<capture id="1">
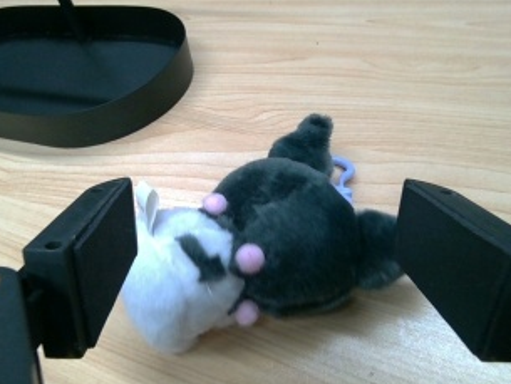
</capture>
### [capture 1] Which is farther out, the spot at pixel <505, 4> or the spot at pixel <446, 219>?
spot at pixel <505, 4>

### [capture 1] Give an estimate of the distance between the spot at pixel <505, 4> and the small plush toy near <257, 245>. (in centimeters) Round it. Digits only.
32

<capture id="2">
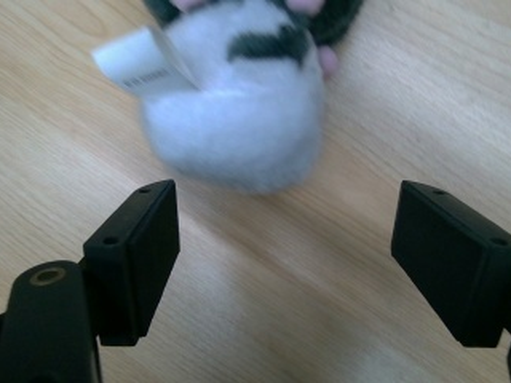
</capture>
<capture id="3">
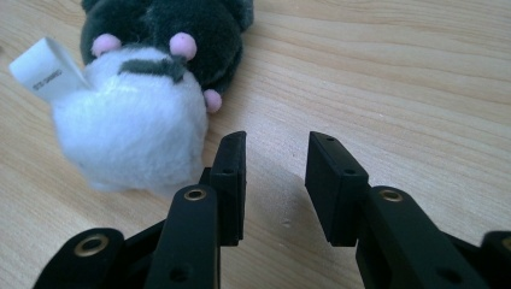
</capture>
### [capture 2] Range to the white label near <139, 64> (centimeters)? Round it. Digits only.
7

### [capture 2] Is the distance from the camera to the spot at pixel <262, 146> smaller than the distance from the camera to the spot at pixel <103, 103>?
yes

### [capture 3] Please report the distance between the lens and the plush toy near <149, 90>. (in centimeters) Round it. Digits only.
8

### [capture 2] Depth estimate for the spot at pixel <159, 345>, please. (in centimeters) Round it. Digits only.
14

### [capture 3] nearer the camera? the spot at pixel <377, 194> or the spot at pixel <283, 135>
spot at pixel <377, 194>

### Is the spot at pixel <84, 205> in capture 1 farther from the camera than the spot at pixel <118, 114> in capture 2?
no

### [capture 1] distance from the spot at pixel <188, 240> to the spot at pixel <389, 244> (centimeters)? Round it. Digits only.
8

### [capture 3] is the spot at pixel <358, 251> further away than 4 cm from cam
yes

